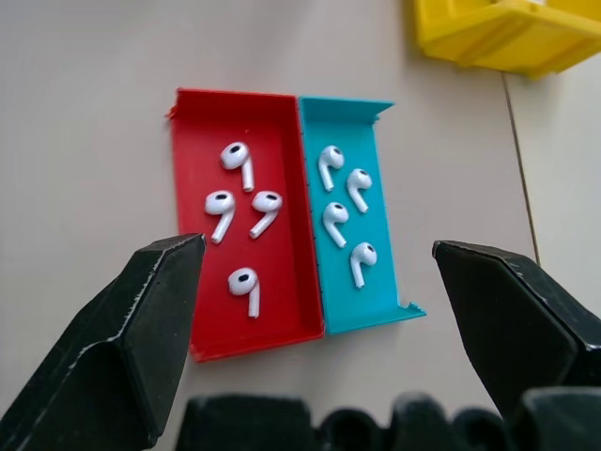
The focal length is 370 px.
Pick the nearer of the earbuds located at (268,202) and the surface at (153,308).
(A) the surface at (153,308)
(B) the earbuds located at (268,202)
(A) the surface at (153,308)
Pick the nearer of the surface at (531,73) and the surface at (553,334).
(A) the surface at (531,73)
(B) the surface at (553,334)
(B) the surface at (553,334)
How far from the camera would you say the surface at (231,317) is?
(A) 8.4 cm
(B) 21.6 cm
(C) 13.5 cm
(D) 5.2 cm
(B) 21.6 cm
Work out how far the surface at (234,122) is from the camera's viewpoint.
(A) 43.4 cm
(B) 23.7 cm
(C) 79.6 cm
(B) 23.7 cm
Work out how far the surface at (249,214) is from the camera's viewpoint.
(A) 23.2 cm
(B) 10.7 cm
(A) 23.2 cm
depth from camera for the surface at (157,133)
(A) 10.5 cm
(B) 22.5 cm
(B) 22.5 cm
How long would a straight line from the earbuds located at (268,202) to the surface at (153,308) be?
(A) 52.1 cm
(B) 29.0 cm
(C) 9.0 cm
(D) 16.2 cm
(D) 16.2 cm
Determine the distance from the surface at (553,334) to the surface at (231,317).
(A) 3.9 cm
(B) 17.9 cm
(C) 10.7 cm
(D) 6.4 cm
(B) 17.9 cm
